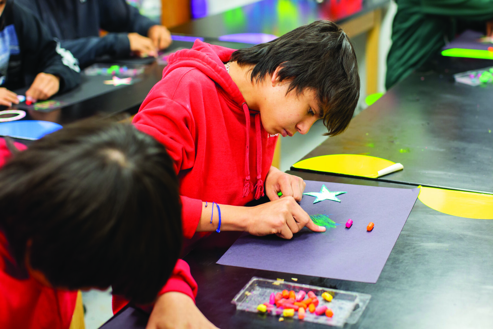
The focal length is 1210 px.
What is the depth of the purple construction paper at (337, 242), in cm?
222.7
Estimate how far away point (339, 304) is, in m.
2.058
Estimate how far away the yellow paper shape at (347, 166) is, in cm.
260.9
